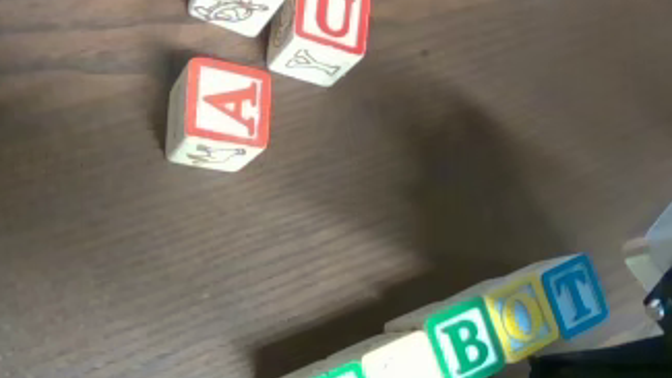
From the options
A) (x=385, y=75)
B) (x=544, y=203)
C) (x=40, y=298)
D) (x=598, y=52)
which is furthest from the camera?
(x=598, y=52)

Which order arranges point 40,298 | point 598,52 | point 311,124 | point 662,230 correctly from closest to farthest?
point 662,230, point 40,298, point 311,124, point 598,52

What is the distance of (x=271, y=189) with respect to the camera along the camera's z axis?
269 millimetres

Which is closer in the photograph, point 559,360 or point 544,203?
point 559,360

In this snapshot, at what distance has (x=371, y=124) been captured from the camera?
299mm

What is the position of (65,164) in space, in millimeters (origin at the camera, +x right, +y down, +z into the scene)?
(-97, -9, 234)

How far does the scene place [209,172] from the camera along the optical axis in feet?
0.85

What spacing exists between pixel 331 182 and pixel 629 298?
0.17 metres

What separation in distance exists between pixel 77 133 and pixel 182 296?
0.231 feet

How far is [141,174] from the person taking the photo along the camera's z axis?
0.25 meters

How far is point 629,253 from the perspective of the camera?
20.0 centimetres

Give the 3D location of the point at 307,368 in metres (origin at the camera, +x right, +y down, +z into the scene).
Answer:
(-0.011, 0.066, 0.241)

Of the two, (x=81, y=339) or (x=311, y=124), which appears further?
(x=311, y=124)

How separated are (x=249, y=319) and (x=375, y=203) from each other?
76 millimetres

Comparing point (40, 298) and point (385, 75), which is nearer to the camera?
point (40, 298)

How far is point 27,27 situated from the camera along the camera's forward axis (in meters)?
0.24

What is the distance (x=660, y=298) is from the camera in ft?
0.63

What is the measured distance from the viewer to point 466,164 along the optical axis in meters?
0.32

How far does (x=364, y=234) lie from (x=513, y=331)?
0.233ft

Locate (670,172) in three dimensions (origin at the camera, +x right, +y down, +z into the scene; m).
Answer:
(0.181, -0.008, 0.381)

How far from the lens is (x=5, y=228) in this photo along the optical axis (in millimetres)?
220

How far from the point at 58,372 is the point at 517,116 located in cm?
23.9
